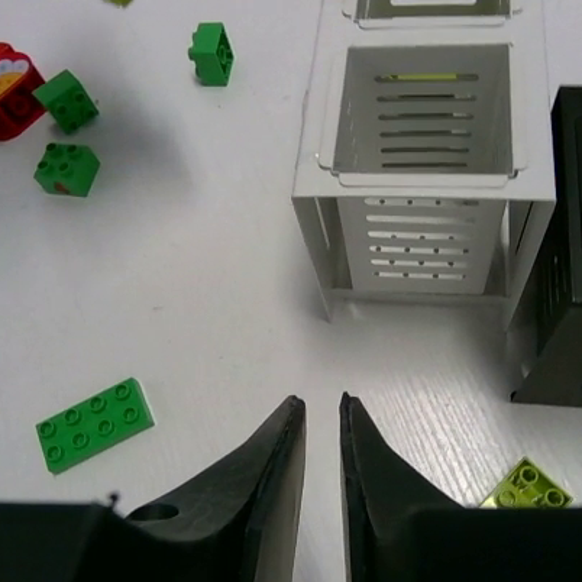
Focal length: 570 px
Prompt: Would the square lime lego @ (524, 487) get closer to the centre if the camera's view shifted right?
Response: Yes

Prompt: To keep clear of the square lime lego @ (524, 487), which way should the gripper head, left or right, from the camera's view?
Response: Left

